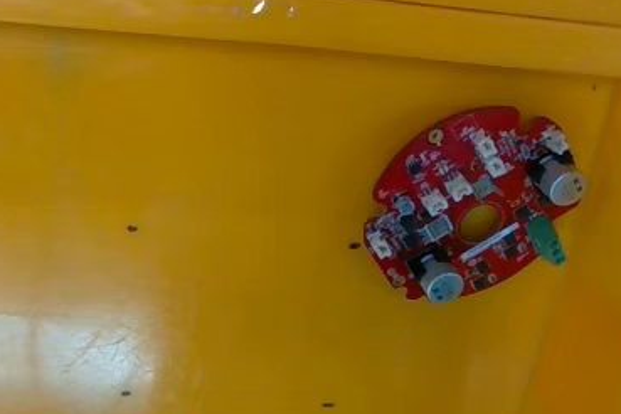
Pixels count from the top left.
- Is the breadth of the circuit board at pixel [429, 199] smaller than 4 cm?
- No
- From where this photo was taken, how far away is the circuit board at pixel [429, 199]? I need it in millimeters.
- 265 mm
